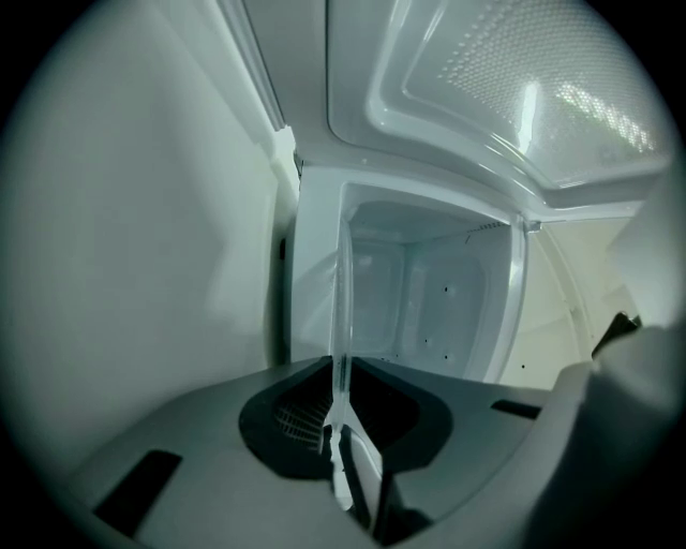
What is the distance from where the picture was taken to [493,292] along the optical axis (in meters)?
0.141

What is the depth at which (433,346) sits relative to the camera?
0.877 feet

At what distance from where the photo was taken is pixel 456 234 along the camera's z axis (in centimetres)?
20.6

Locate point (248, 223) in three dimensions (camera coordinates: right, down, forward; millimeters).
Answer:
(-51, -28, 77)

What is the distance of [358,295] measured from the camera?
379 mm

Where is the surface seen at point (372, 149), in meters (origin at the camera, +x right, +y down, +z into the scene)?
(0.016, -0.068, 0.074)

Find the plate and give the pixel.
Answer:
(343,311)

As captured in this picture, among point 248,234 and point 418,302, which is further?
point 418,302

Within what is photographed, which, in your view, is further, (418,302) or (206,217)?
(418,302)

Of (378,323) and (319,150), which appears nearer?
(319,150)

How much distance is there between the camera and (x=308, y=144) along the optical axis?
7.2 centimetres

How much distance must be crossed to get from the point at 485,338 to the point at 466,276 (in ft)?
0.290

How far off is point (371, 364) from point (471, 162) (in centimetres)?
12.9

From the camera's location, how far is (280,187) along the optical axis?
11.0 cm

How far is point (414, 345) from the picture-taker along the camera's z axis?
326mm

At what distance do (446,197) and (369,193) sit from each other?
62 mm

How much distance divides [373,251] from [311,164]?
295 millimetres

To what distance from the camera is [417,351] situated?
0.311 metres
